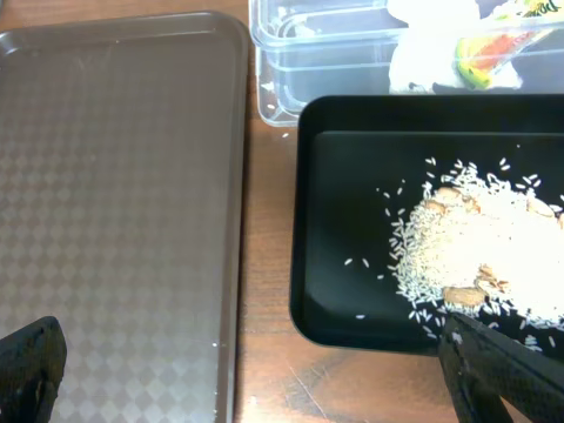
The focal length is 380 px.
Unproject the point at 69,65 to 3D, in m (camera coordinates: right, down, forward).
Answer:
(-0.222, -0.153, 0.376)

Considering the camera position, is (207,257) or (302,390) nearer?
(302,390)

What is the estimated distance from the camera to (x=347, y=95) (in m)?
0.301

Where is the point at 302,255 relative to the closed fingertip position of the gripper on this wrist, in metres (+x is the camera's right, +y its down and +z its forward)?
(0.025, 0.000, 0.208)

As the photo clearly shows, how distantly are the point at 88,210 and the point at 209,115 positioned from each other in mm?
140

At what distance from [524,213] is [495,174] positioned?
0.118ft

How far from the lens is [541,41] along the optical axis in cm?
31.8

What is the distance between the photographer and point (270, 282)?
0.988 feet

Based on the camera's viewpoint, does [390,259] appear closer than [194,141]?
Yes

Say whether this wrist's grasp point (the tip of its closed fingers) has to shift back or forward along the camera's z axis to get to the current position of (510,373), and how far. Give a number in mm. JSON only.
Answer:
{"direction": "back", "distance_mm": 21}

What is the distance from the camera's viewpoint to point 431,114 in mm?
314

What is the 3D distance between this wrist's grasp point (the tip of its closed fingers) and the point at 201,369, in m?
0.212

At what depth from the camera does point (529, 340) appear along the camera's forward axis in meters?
0.279

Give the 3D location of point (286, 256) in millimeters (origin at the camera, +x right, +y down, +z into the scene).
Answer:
(3, 36, 307)

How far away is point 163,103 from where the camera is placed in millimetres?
356

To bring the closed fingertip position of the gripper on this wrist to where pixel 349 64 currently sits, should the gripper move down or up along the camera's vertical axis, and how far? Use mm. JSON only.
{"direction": "up", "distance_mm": 138}

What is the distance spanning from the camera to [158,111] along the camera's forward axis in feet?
1.160

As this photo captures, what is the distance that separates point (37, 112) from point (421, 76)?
0.359 metres

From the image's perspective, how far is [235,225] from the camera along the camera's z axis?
31.2 centimetres

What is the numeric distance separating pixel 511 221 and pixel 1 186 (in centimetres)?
44.0

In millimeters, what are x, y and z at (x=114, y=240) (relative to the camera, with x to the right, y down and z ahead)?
(-145, 25, 316)

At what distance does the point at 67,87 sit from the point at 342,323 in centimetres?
34.6

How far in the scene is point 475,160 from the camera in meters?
0.321

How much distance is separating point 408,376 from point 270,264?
0.412 ft
